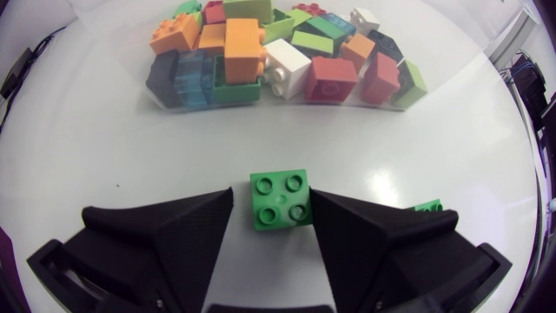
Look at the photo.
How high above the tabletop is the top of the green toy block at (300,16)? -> ~82 millimetres
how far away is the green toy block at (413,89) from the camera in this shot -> ~121 millimetres
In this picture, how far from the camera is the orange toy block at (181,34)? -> ~77 millimetres
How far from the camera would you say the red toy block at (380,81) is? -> ~117 millimetres
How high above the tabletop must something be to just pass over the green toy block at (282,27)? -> ~80 millimetres
